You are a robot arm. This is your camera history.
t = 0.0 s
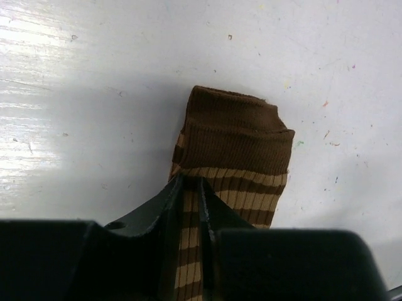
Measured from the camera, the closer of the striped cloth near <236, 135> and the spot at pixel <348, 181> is the striped cloth near <236, 135>.
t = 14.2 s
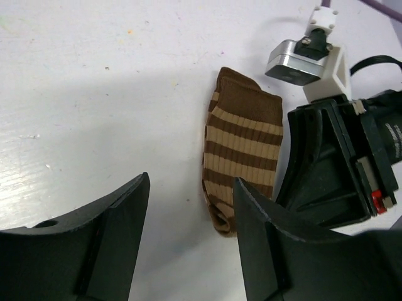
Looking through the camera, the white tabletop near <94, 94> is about 0.19 metres away.
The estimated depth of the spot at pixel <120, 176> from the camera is 0.18 metres.
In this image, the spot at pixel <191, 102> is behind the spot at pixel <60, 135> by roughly 0.06 metres.
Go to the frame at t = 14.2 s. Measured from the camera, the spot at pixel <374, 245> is 0.03 metres away.
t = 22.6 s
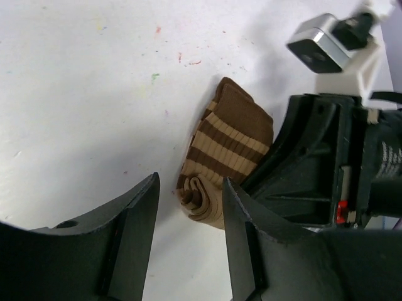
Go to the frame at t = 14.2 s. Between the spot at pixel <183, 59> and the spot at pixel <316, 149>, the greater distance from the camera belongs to the spot at pixel <183, 59>.
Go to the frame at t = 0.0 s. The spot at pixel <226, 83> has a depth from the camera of 0.16 metres.
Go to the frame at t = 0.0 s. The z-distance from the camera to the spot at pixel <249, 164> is 0.15 metres.
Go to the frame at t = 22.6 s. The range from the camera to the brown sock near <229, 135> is 0.21 metres.
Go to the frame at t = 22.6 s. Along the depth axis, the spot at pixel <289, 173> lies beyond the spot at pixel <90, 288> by 0.13 metres.
